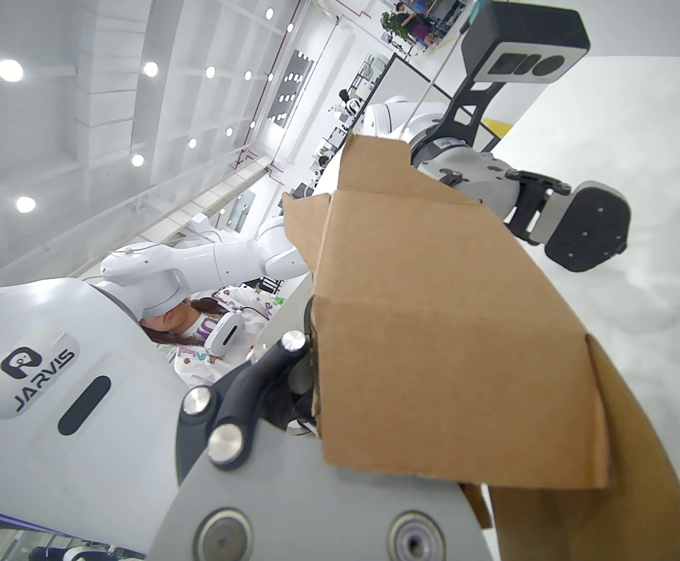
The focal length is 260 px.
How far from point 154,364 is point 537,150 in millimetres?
667

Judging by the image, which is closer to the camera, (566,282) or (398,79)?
(566,282)

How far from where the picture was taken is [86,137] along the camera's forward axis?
3.504m

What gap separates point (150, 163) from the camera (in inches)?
181.57

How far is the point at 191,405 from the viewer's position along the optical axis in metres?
0.064

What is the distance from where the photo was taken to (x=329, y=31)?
5286mm

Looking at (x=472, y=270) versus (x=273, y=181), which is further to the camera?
(x=273, y=181)

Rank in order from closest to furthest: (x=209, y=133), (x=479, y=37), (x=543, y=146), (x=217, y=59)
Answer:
(x=479, y=37) → (x=543, y=146) → (x=217, y=59) → (x=209, y=133)

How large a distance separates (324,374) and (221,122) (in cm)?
692.3

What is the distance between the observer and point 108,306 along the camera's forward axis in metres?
0.347

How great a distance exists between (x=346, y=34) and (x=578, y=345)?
6.979 metres

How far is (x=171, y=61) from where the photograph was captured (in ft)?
12.709

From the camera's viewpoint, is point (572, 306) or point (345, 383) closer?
point (345, 383)

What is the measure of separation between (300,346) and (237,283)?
0.475m

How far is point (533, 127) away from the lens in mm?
402

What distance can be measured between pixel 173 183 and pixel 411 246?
6495 mm

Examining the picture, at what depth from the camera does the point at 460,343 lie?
6.6cm

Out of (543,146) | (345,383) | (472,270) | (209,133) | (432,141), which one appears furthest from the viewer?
(209,133)

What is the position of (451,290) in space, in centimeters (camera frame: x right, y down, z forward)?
(3.7, 0.8, 7.7)

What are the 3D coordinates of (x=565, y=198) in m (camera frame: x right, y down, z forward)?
(0.154, -0.044, 0.156)

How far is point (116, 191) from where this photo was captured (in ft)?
14.287

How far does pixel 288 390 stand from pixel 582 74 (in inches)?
22.93

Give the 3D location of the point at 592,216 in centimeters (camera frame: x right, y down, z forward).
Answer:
(16.6, -3.1, 14.8)
